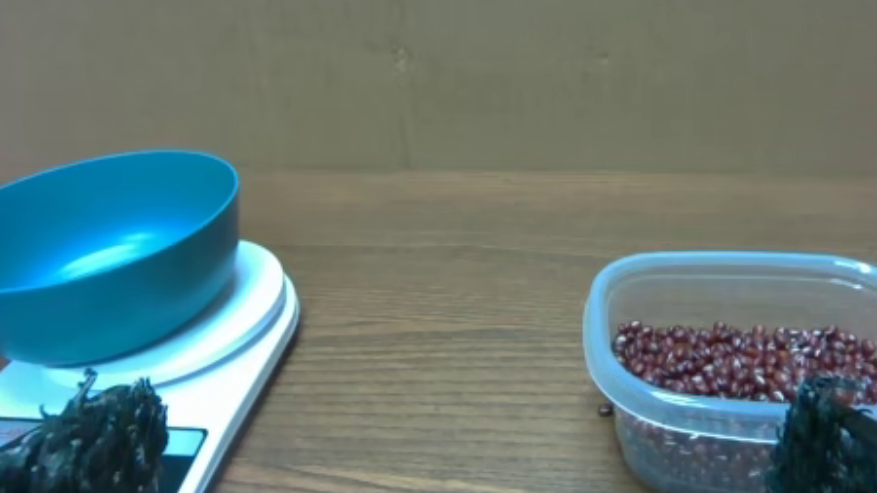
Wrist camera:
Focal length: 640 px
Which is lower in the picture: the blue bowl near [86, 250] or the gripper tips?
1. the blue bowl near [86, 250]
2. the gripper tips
2
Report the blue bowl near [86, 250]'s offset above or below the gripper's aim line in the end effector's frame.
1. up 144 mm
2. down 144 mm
2
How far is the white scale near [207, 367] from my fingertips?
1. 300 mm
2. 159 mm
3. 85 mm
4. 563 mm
1
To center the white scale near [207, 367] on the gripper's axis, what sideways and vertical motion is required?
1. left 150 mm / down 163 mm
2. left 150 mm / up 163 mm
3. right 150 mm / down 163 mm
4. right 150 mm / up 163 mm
1
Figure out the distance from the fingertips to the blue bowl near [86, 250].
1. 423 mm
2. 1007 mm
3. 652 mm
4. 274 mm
1
